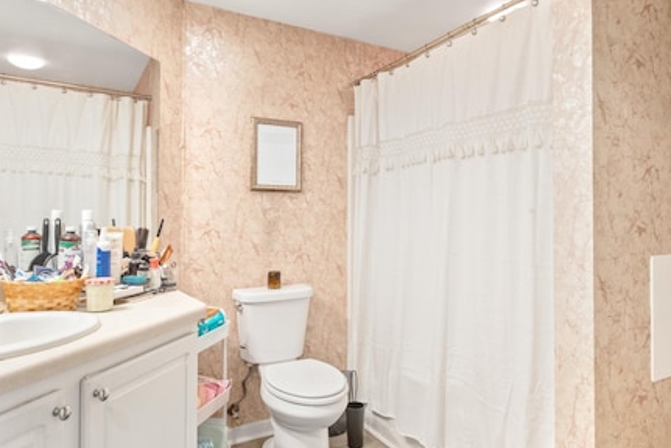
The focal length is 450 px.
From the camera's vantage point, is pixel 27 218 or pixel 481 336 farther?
pixel 481 336

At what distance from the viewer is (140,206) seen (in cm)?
197

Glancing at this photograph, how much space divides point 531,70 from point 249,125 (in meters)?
1.49

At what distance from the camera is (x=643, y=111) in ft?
4.47

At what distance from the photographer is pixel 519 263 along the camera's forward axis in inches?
67.5

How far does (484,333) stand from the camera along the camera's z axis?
1876 mm

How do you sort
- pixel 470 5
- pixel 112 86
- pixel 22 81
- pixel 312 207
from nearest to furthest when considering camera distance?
pixel 22 81, pixel 112 86, pixel 470 5, pixel 312 207

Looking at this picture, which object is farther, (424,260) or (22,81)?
(424,260)

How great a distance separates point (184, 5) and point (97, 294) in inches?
63.6

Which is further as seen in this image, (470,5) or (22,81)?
(470,5)

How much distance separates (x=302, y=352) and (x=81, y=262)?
53.8 inches

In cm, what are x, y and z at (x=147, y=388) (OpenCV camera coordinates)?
(-51, 44, 127)

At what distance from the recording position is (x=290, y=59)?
2575mm

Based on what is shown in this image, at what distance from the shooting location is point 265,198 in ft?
8.38

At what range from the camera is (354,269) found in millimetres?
2740

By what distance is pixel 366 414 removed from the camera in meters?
2.65

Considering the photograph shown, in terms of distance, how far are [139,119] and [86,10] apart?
448 mm

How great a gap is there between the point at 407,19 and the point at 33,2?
5.62ft

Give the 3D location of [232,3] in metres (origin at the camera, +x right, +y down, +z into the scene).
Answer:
(-0.54, -1.16, 2.31)

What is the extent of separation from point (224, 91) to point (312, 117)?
52 centimetres

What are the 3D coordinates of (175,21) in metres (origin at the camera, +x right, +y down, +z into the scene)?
(-0.81, -1.03, 2.24)

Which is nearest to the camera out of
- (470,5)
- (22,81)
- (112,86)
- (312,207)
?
(22,81)

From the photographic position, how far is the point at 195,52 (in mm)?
2341
